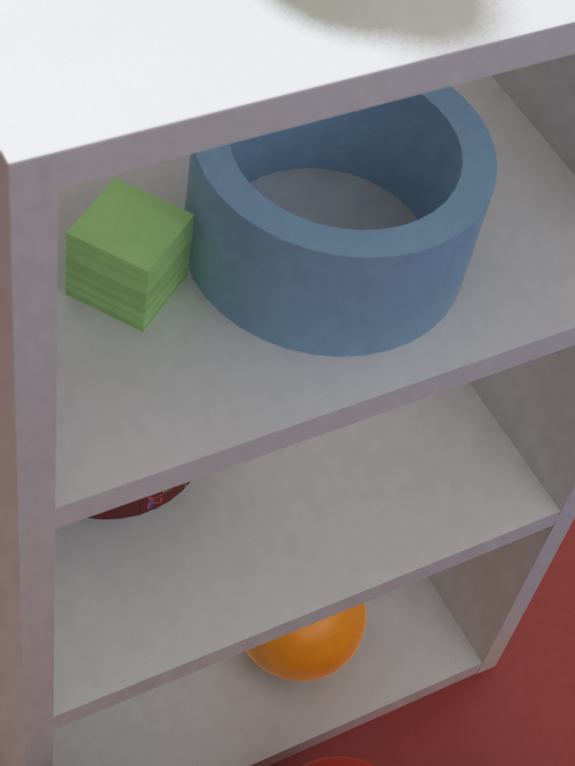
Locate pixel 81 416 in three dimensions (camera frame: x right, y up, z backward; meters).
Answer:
(-0.063, -0.010, -0.447)

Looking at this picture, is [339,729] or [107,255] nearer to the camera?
[107,255]

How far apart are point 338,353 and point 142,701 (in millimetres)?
292

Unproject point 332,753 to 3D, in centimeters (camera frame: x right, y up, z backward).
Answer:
(2.2, -18.1, -70.8)

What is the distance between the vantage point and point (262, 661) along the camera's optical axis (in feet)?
2.264

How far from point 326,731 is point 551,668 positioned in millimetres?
130

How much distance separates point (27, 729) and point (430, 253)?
0.770 ft

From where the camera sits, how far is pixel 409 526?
0.609 meters

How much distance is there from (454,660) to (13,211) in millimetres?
475

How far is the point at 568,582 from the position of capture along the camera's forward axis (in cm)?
78.6

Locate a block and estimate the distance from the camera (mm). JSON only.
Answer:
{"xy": [128, 253], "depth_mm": 450}

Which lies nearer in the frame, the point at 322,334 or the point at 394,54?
the point at 394,54

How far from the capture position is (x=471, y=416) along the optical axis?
2.132 feet

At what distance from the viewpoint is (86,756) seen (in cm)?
67.9

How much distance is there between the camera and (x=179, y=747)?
0.688m

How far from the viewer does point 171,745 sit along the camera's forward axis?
2.257ft

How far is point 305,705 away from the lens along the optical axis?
2.328ft

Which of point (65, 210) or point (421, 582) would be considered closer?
point (65, 210)
